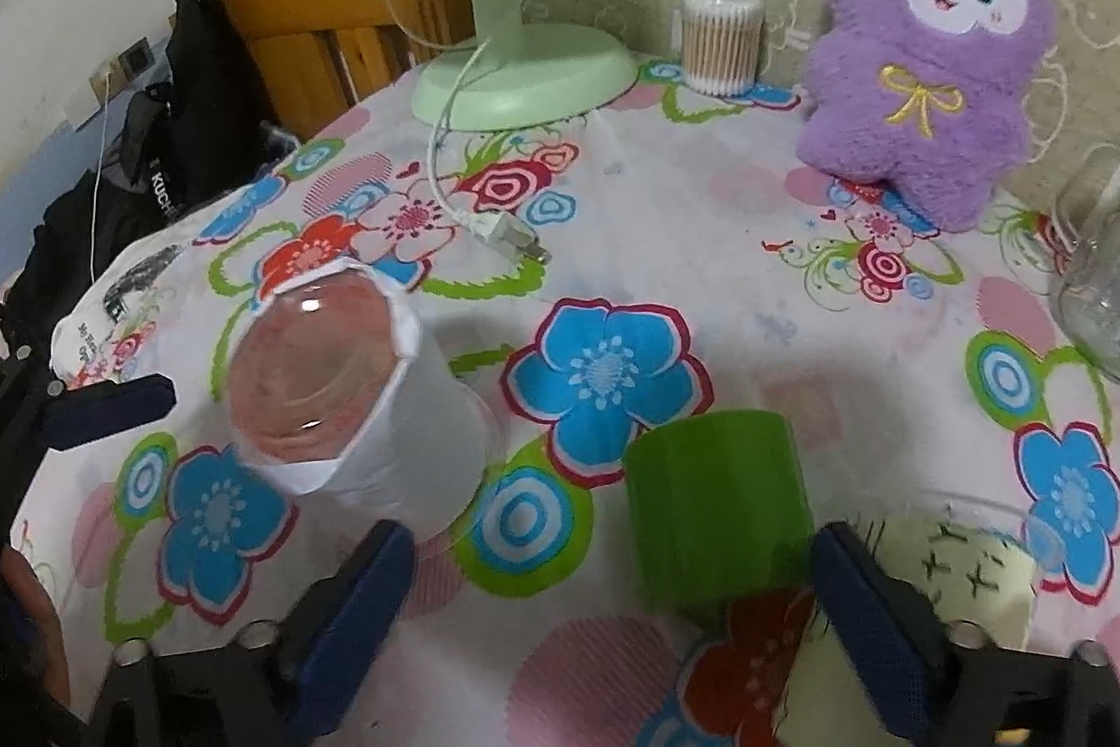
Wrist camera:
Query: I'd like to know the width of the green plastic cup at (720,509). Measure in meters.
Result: 0.05 meters
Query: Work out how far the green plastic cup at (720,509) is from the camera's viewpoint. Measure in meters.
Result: 0.12 meters
